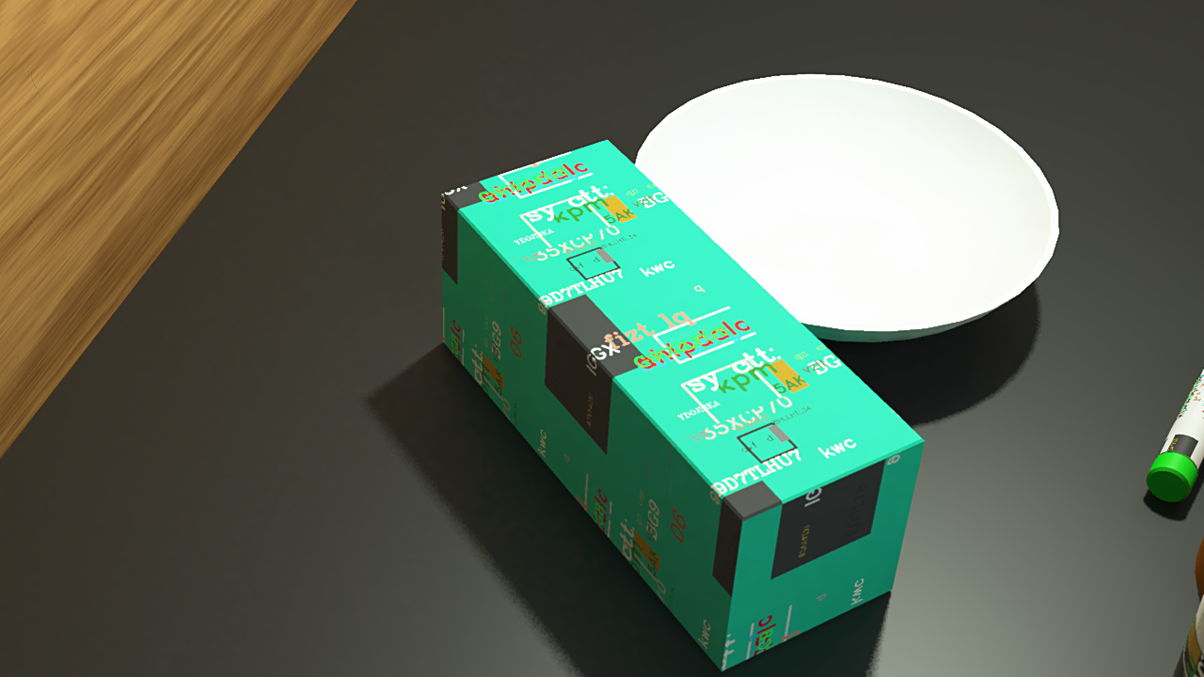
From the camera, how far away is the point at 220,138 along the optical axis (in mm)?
1184

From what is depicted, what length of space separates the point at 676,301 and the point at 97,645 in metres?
0.22

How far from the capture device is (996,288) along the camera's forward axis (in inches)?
30.04

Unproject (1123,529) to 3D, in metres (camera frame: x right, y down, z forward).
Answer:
(0.186, 0.068, 0.693)

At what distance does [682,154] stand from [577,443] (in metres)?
0.18

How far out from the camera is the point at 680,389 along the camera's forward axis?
63.0 centimetres

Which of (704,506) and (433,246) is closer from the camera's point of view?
(704,506)

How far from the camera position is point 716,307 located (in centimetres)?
66.2

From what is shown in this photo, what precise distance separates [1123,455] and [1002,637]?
108 millimetres

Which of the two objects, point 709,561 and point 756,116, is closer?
point 709,561

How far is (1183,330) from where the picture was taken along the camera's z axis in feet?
2.56

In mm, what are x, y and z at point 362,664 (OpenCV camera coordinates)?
(-77, 105, 630)

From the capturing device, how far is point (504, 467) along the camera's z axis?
70.1cm

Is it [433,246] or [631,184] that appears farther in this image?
[433,246]

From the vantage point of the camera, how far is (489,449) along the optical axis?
0.71m

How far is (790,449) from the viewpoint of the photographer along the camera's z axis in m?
0.61

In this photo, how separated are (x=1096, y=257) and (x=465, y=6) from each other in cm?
32.5
